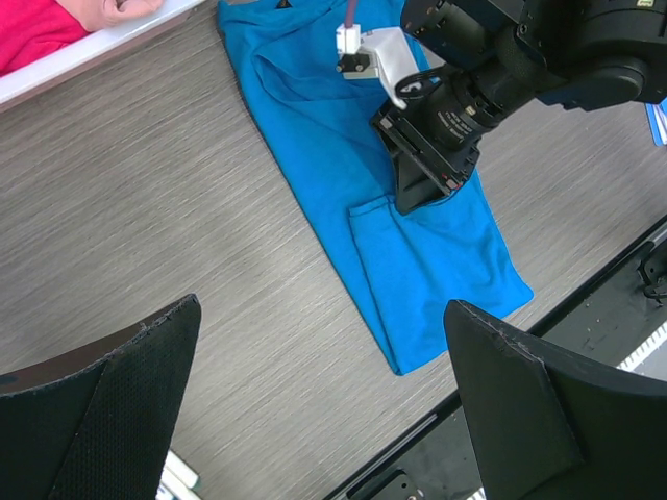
- What depth does the camera see pixel (141,313) at? Spell it out.
- three hundred ninety-five millimetres
- Distance from camera to pixel (586,424): does it exceed 41 millimetres? Yes or no?
- yes
- Depth check: is pixel (236,467) in front of pixel (631,93) from the camera's point of view? Yes or no?
- no
- Is pixel (368,359) further back in the scene than pixel (499,50)? Yes or no?
- yes
